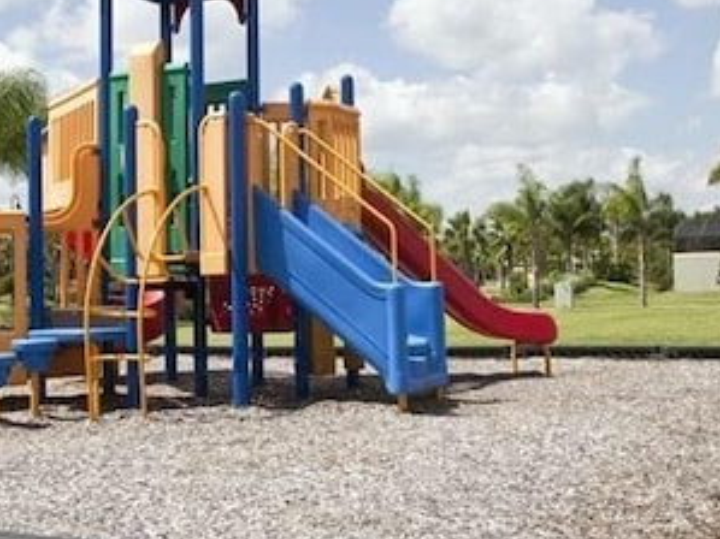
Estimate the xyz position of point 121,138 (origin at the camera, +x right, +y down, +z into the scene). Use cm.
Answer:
(-250, -137, 1252)

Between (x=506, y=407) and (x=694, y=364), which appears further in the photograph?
(x=694, y=364)

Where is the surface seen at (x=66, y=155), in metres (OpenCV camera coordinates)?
(-3.22, -1.25, 13.08)

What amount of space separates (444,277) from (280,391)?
2356 mm

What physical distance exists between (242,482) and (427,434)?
2406mm

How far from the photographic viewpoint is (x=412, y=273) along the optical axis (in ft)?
44.7

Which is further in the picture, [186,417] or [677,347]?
[677,347]

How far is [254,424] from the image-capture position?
34.6 ft

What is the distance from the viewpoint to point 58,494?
7.46 meters

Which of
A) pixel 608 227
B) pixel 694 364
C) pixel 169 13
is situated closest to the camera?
pixel 169 13

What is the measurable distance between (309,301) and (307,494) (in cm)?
428

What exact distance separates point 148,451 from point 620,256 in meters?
67.5

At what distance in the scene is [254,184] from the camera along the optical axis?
11833mm

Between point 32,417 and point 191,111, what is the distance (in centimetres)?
340

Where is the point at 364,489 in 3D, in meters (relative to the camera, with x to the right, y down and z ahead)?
(0.03, 1.35, 7.45)

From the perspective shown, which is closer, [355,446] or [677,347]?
[355,446]

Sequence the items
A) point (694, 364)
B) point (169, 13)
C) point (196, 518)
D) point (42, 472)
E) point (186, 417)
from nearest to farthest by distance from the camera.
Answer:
1. point (196, 518)
2. point (42, 472)
3. point (186, 417)
4. point (169, 13)
5. point (694, 364)

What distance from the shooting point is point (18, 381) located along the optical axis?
12965mm

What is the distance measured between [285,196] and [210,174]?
2.62ft

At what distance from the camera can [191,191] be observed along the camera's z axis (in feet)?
37.7

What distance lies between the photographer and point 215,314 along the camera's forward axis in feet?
45.3

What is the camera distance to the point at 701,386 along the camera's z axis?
13.4m

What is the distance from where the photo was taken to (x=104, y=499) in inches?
287
